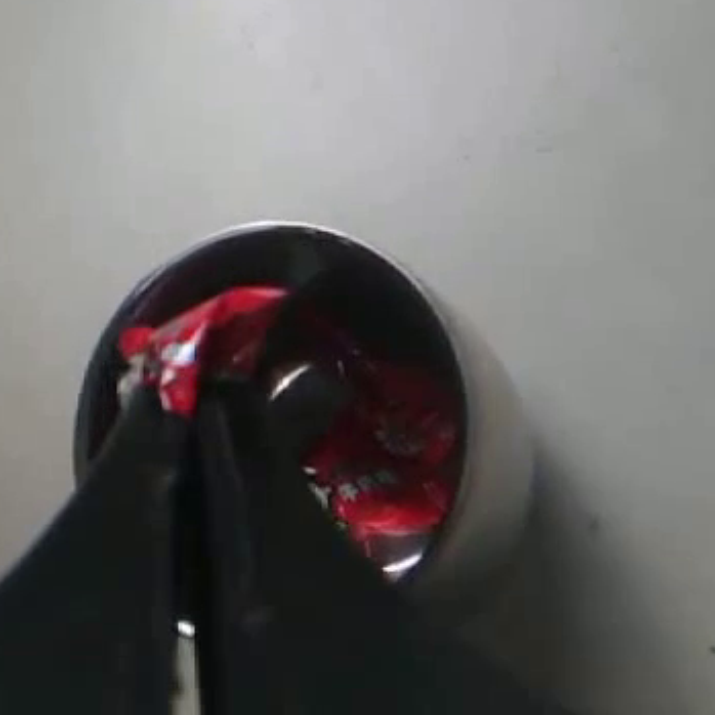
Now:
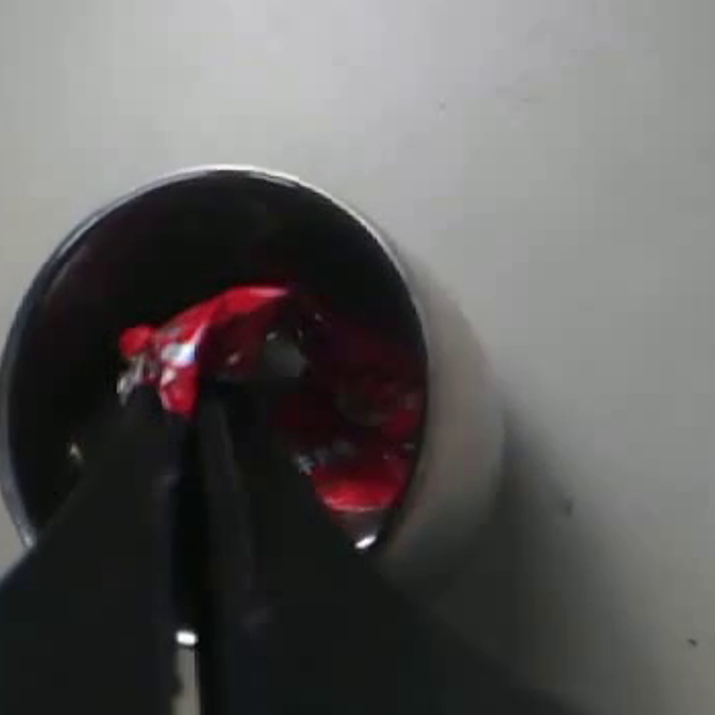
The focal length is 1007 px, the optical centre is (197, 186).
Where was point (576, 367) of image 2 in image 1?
[598, 396]
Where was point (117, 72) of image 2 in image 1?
[159, 125]
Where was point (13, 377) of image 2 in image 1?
[86, 415]
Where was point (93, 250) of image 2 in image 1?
[154, 299]
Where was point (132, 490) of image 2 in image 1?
on the gripper
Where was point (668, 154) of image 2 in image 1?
[678, 195]
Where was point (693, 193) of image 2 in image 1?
[702, 232]
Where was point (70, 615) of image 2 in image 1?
on the gripper
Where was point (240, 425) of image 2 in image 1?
on the gripper
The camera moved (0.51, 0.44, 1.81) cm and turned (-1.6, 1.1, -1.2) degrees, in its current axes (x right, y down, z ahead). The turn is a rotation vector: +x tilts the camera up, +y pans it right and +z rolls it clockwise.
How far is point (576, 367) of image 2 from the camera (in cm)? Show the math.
Same point in image 1: (598, 396)
Lens distortion: small
With the camera's turn undone = (598, 396) rotated by (1.6, -1.1, 1.2) degrees = (570, 373)
Disparity in x = 570 - 576 = -6 px, too small to triangulate
Estimated depth ~ 19.8 cm
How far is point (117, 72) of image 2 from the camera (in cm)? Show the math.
Same point in image 1: (159, 125)
Lens distortion: small
With the camera's turn undone = (159, 125) rotated by (1.6, -1.1, 1.2) degrees = (141, 96)
Disparity in x = 141 - 117 = 24 px
Pixels from centre = 141 - 197 = -56 px
Depth = (focal length * move right - pixels from centre * move ahead) / disparity = (1007 * 0.51 - (-56) * 1.81) / 24 = (513.57 - (-101.36)) / 24 = 614.93 / 24 = 25.6 cm
